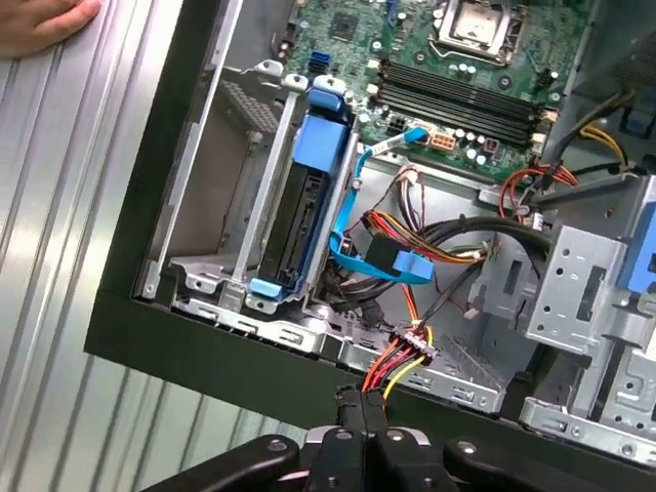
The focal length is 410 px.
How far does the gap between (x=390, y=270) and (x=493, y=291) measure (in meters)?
0.180

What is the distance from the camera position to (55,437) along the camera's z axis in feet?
1.307

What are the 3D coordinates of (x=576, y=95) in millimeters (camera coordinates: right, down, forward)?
(219, -137, 353)

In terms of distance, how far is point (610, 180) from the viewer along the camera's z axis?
22.4cm

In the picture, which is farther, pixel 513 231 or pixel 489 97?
pixel 489 97

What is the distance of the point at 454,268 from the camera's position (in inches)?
14.23

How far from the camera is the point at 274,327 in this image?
0.689ft

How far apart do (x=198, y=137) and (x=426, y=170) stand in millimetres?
217

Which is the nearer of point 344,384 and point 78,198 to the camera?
point 344,384

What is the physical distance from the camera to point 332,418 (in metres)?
0.204

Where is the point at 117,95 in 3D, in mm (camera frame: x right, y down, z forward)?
(-203, -150, 387)

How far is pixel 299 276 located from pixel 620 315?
0.166 meters

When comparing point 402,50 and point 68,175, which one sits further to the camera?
point 68,175

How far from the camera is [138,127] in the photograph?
1.269 feet

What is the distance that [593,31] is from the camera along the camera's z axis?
1.133 feet

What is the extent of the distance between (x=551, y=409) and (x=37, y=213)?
45.6 cm

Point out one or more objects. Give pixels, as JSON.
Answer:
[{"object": "flat blue ribbon cable", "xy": [355, 263]}]

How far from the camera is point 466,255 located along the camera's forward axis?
308mm
